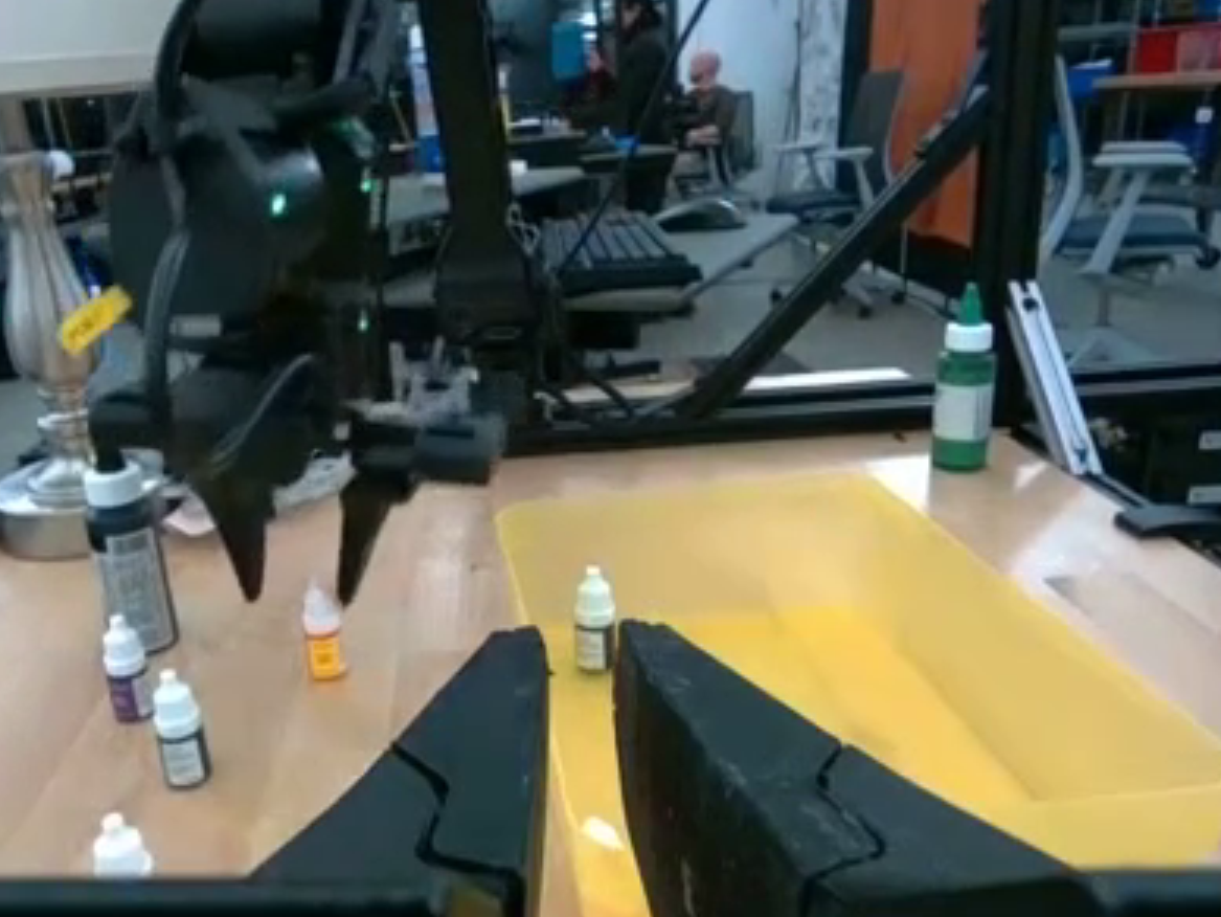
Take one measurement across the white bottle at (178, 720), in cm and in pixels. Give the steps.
Actual size ≈ 4.8 cm
Edge pixels: (170, 669), (189, 787)
Size in the image = √((189 - 170)² + (787 - 669)²) = 120 px
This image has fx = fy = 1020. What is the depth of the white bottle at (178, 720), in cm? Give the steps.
Depth = focal length × actual size / size in the image = 1020 × 4.8 / 120 = 40.8 cm
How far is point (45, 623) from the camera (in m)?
0.561
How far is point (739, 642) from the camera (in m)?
0.488
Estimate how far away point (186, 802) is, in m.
0.403
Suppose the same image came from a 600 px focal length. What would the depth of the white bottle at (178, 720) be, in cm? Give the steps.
Depth = focal length × actual size / size in the image = 600 × 4.8 / 120 = 24.0 cm
